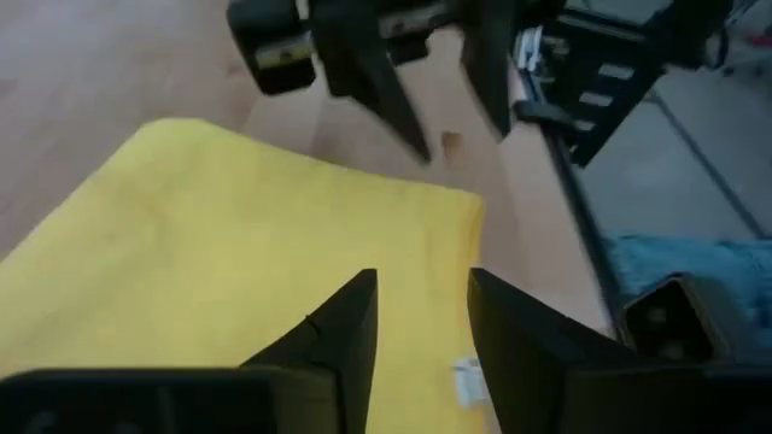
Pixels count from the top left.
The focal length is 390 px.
> Which way is the cloth located at column 241, row 241 from the fingertips, left or right, and how far? (in centimeters) Number only. Use signs: + is left.
8.8
> What forward distance along the gripper's pointing direction separates the fingertips from the cloth located at column 241, row 241? (in centimeters) Number only.
9.1
